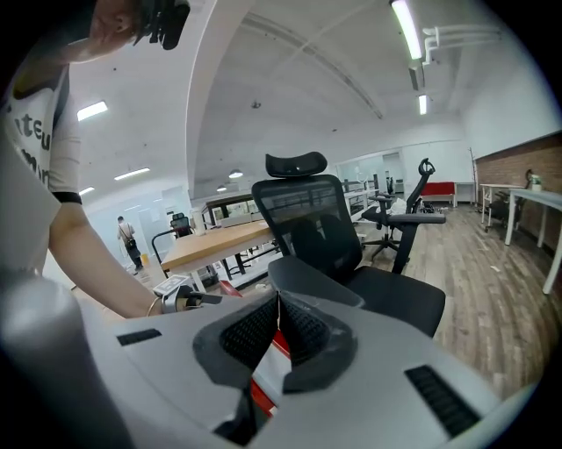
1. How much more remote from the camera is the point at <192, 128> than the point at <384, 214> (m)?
around 0.24 m
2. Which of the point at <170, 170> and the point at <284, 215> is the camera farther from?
the point at <170, 170>
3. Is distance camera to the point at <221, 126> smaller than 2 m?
nope
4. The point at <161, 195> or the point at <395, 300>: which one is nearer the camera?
the point at <395, 300>
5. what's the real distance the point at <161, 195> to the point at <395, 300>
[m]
around 6.78 m
